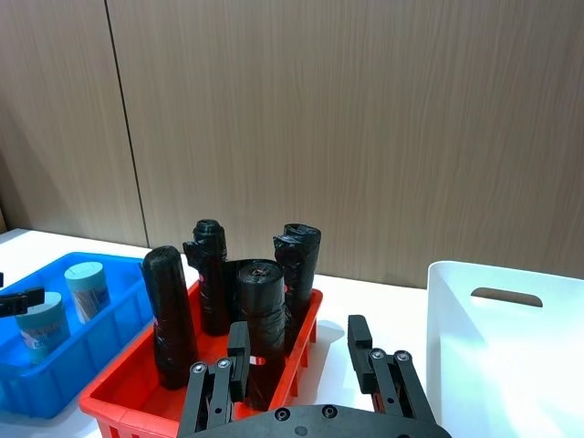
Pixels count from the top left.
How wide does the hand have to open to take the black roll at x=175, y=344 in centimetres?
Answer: 3.6
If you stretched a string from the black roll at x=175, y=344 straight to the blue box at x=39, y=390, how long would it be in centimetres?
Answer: 13.4
